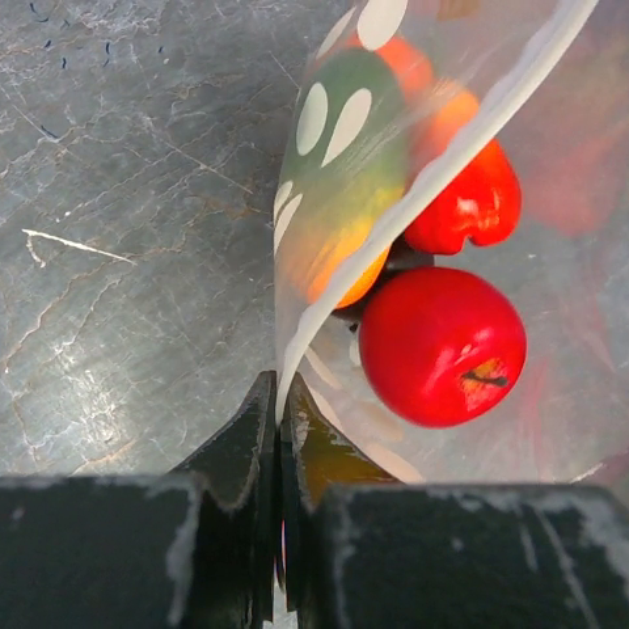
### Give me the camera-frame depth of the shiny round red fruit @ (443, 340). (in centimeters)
I'd estimate 21.7 cm.

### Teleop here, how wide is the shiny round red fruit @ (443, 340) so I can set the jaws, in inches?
I'd put it at 2.9 in.

